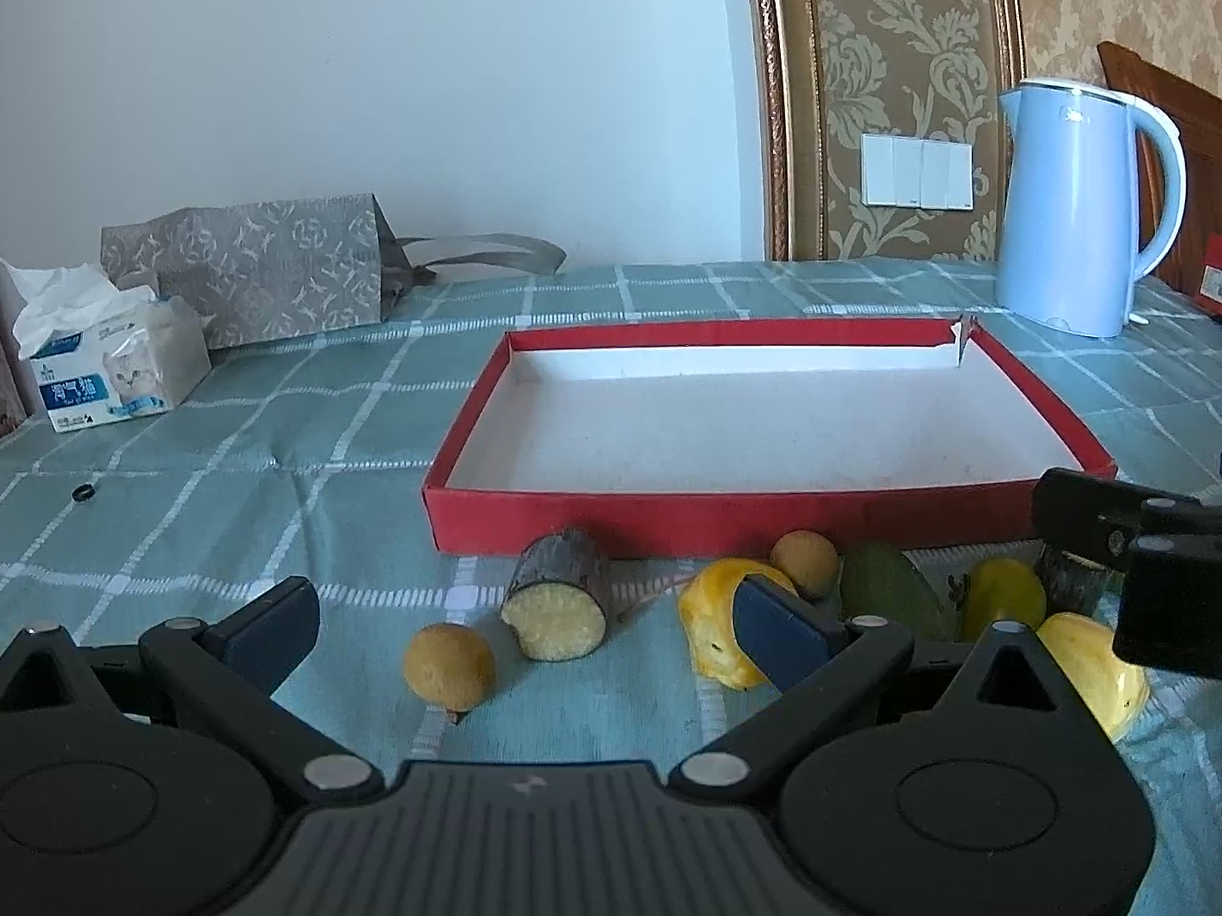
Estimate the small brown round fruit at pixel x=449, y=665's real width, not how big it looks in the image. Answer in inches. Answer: 1.2 inches
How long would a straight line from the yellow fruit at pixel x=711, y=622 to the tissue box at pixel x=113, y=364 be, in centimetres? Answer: About 45.7 centimetres.
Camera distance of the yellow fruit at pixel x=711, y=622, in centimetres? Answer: Its depth is about 19.4 centimetres.
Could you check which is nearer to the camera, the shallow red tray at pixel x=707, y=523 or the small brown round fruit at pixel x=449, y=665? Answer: The small brown round fruit.
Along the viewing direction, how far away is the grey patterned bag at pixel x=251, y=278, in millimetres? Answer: 538 millimetres or so.
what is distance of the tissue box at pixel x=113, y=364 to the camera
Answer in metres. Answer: Depth: 0.422 metres.
